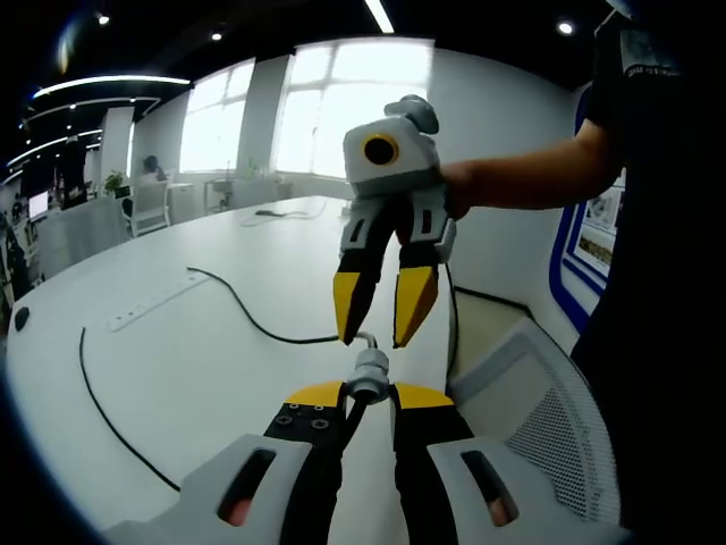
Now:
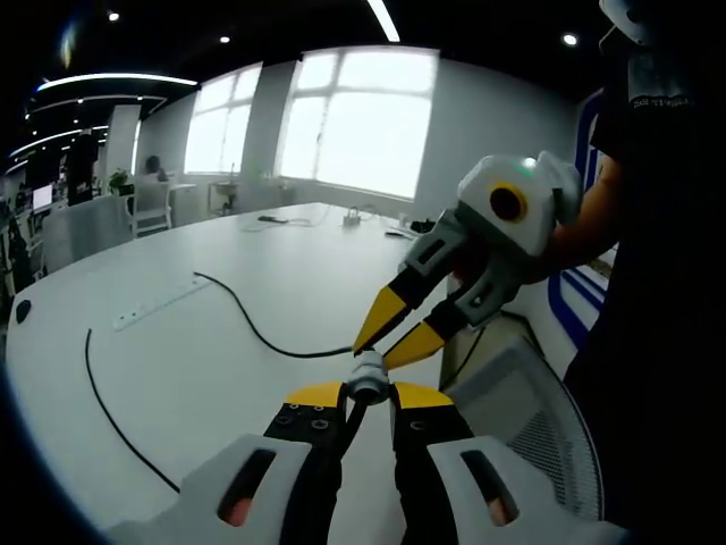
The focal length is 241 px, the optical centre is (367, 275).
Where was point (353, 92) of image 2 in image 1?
[347, 84]
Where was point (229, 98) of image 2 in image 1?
[223, 95]
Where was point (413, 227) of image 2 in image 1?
hidden
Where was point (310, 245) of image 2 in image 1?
[308, 237]
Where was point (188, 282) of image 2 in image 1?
[185, 278]
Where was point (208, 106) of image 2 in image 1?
[202, 104]
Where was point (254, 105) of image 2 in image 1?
[248, 101]
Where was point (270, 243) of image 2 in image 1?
[268, 236]
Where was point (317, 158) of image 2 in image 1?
[313, 152]
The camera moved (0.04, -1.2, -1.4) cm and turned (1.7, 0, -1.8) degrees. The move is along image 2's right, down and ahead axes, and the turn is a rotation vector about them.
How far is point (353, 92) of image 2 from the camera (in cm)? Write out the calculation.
Match in image 1: (347, 84)
Lens distortion: too large to triangulate
Estimated depth: about 222.7 cm
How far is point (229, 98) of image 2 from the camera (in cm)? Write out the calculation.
Match in image 1: (223, 95)
Lens distortion: too large to triangulate
Estimated depth: about 275.5 cm
